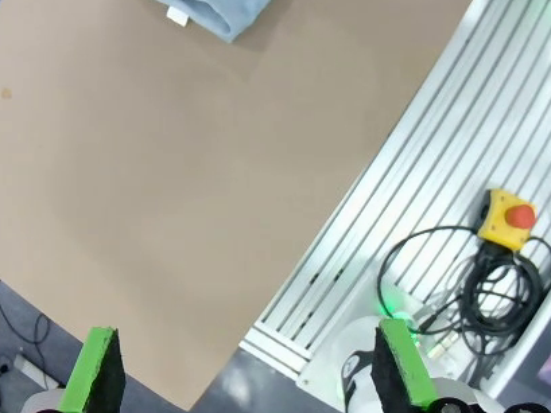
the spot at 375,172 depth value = 769 mm
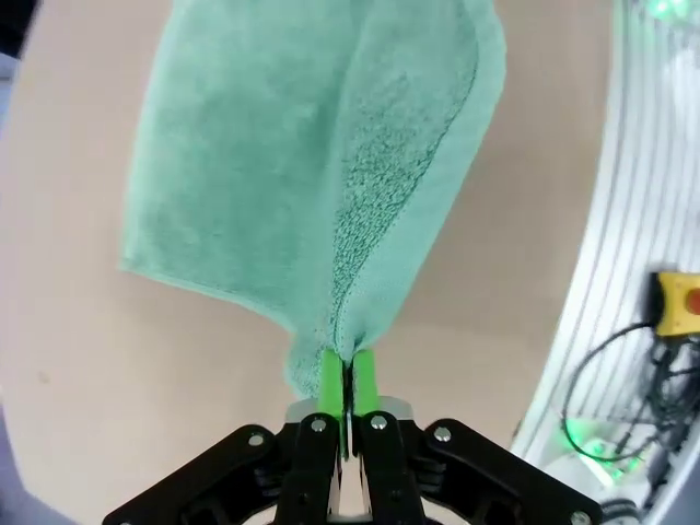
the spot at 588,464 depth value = 425 mm
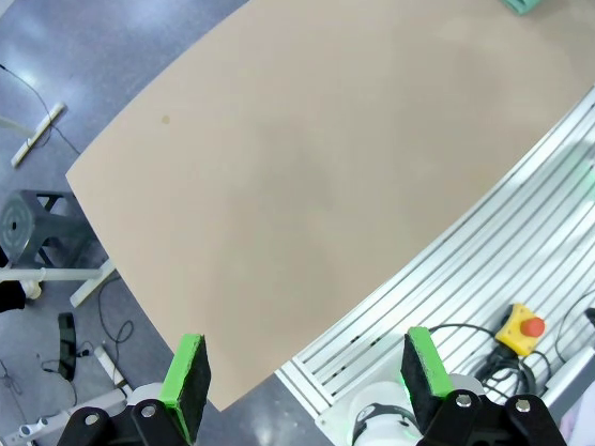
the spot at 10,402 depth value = 1740 mm
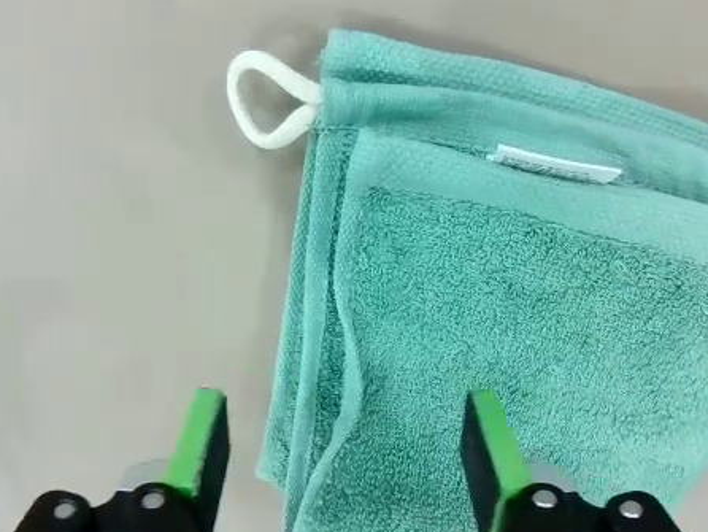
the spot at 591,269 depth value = 163 mm
